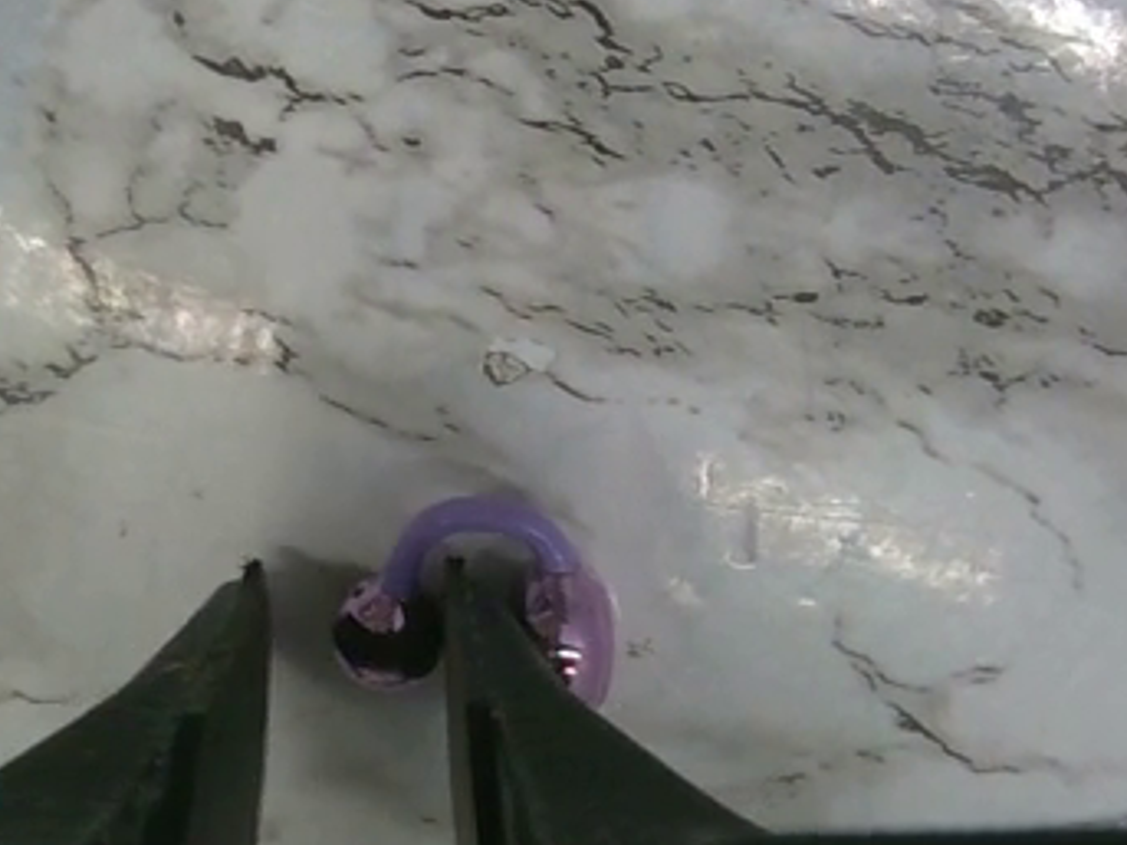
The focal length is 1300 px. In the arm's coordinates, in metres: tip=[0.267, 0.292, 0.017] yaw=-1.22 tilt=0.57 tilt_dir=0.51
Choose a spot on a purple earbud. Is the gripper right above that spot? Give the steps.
Purple earbud: at (386, 636)
Spot straight below the gripper: (353, 617)
Gap right in the picture ≈ 0.004 m
Gap up in the picture ≈ -0.003 m
Picture right, in the arm's axes = (cos(yaw), sin(yaw)) = (cos(-1.22), sin(-1.22)) = (0.344, -0.939)
Picture up, in the arm's axes = (-sin(yaw), cos(yaw)) = (0.939, 0.344)
Move = gap right × picture right + gap up × picture up = 0.004 × (0.344, -0.939) + (-0.003) × (0.939, 0.344) = (-0.001, -0.005) m
Goal = tip + move = (0.267, 0.292) + (-0.001, -0.005) = (0.266, 0.287) m
Distance to move = √((-0.001)² + (-0.005)²) = 0.005 m
Lined up (within 0.02 m)? 0.005 < 0.02, so yes
